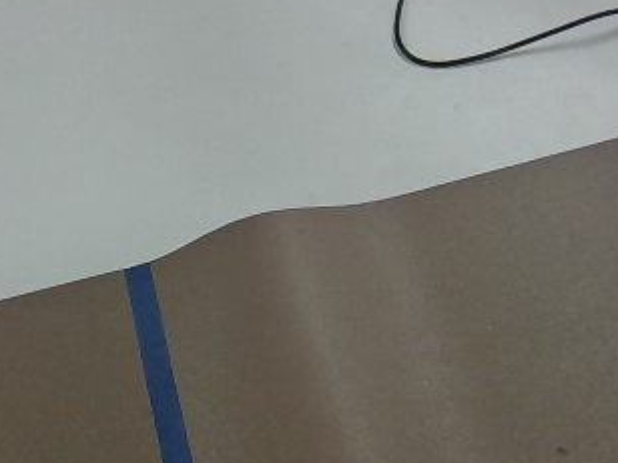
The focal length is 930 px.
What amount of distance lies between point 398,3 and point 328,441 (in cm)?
35.9

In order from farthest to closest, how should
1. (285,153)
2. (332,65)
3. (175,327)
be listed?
(332,65) > (285,153) > (175,327)

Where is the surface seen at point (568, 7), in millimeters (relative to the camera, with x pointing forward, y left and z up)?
(581, -158, 137)

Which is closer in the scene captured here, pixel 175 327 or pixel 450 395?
pixel 450 395

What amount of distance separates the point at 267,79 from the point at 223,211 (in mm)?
100

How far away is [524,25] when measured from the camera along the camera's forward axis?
1.883ft

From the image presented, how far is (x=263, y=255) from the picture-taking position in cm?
35.1

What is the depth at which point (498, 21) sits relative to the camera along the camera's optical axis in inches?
22.75

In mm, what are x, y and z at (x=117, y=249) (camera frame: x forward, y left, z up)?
(490, 101, -10)

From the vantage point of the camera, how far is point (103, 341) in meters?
0.336

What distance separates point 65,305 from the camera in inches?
13.62

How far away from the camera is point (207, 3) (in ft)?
1.981

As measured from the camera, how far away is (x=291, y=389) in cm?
32.0

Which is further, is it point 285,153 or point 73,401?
point 285,153

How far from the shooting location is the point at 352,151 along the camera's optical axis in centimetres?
52.1

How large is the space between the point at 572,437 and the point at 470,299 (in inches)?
2.39

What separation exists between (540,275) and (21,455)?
0.194 metres

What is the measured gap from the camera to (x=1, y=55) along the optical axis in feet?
1.924

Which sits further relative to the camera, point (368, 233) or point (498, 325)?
point (368, 233)

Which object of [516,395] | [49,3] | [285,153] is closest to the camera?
[516,395]

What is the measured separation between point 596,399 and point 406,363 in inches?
2.51

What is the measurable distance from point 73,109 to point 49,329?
9.59 inches

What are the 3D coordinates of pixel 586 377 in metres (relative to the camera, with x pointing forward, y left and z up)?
(0.316, -0.094, -0.050)
